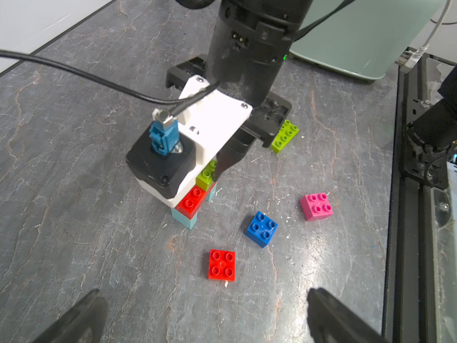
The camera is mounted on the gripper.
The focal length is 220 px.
Say someone nudges the pink brick at [316, 206] straight toward the middle of the picture. Would it slide right or left? left
If this image were split down the middle into two tiles, which tile would lack the pink brick at [316, 206], left or right? left
